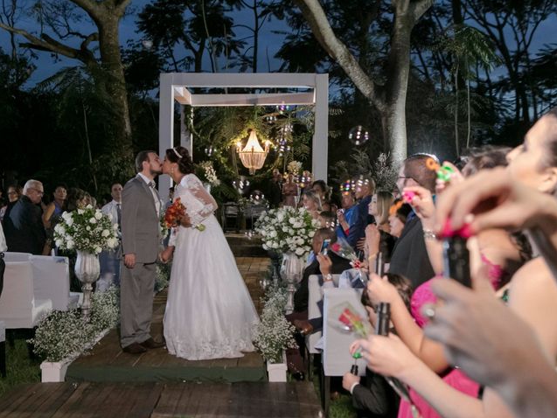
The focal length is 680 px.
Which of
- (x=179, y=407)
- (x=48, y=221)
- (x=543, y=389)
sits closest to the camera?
(x=543, y=389)

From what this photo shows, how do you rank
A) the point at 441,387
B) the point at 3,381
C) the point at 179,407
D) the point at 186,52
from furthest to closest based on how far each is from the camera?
the point at 186,52 > the point at 3,381 > the point at 179,407 > the point at 441,387

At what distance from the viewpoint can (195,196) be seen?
21.0 feet

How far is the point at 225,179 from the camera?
59.3ft

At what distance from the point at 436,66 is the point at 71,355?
23.9m

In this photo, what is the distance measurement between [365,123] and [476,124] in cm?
427

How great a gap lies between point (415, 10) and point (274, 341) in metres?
11.9

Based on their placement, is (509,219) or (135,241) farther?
(135,241)

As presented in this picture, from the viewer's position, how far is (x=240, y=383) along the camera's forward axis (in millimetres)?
5699

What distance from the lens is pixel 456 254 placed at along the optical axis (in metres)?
0.92

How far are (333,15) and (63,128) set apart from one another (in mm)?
14264

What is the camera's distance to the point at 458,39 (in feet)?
54.7

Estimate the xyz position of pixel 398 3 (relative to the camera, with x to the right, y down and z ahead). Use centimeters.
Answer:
(276, -473, 1569)

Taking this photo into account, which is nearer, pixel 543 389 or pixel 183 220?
pixel 543 389

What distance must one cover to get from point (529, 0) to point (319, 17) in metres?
13.7

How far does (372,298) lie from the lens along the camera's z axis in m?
2.10

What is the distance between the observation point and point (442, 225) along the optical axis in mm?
851

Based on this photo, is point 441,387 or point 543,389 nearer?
point 543,389

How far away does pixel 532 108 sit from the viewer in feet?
83.3

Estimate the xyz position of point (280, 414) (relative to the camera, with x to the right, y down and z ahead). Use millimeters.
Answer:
(12, 1453, 4801)

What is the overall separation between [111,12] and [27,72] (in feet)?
25.9

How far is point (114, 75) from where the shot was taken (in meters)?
17.2

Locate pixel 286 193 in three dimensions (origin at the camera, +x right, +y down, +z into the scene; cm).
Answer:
(17, -34, 1506)
